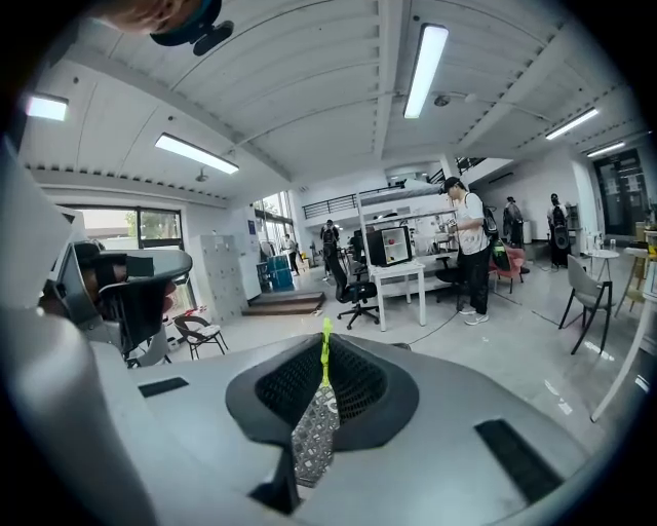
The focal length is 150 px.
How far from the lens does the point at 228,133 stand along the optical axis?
1352 mm

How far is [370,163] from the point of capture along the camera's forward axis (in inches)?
106.39

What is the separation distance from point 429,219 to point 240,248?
569.0 cm

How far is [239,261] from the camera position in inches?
124.69

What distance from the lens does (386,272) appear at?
166.0 cm

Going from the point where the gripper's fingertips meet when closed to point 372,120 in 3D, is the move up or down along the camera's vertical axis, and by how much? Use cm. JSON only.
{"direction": "up", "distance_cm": 205.7}

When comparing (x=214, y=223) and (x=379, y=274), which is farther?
(x=214, y=223)

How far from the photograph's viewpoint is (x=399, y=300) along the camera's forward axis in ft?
7.97

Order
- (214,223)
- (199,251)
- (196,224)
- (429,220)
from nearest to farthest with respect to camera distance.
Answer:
1. (199,251)
2. (196,224)
3. (214,223)
4. (429,220)

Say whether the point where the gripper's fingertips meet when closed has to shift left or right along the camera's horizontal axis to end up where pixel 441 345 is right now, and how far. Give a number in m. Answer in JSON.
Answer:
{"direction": "right", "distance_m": 1.109}

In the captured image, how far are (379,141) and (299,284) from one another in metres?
3.66

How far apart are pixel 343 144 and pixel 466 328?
10.389 feet

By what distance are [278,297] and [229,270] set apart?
1189 millimetres

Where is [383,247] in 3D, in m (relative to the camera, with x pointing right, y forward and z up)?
(0.651, 1.818, 0.158)

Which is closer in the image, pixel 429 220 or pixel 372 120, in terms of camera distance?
pixel 372 120

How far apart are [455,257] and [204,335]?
11.813 feet

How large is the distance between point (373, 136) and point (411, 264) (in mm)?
2159

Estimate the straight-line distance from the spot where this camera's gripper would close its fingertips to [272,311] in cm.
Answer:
303.9

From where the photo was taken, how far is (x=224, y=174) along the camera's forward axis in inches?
89.76

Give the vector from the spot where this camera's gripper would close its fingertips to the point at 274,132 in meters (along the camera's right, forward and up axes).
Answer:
(-0.742, 1.582, 1.795)

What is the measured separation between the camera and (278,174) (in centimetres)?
256.7

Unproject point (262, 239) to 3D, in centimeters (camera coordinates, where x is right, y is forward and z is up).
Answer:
(-214.8, 468.6, 64.4)

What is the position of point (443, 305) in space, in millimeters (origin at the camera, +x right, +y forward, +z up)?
(1658, 1907, -662)

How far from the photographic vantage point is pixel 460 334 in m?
1.26

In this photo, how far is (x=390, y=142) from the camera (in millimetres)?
2288

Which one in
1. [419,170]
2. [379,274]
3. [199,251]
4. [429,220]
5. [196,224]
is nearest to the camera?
[379,274]

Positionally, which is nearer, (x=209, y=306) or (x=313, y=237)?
(x=209, y=306)
